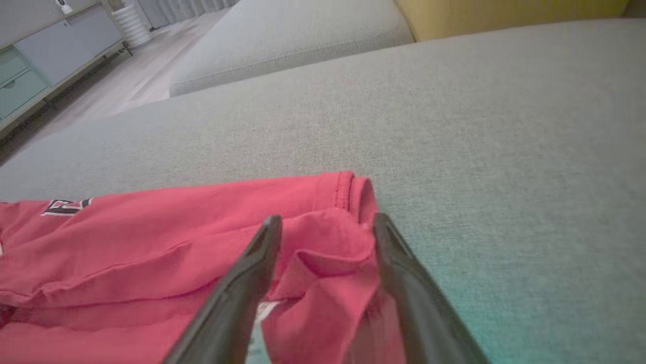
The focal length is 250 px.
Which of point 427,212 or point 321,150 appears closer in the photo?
point 427,212

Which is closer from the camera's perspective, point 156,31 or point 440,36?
point 440,36

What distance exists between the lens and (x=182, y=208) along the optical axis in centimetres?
14.9

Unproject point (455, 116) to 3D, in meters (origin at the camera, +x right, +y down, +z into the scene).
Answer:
(0.099, -0.065, 0.185)

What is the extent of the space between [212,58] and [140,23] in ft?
10.434

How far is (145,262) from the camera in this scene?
13.3 cm

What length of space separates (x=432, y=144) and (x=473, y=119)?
0.041 m

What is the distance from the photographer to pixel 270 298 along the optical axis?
0.359 feet

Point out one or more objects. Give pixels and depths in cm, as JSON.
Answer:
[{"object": "red hem", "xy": [338, 237], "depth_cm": 10.3}, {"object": "yellow cushion", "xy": [504, 15], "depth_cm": 36.5}]

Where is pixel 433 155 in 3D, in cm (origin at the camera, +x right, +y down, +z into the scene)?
(7.3, -3.1, 16.4)

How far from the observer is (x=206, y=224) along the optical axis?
0.145 meters

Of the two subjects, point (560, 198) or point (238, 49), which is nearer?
point (560, 198)

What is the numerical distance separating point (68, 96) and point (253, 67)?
264.5 cm

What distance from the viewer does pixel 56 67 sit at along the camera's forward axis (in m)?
1.765

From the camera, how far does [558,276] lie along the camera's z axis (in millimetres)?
109

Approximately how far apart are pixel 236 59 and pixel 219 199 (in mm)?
481

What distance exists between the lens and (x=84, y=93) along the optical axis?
1.964 metres

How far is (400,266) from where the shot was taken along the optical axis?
0.080 metres
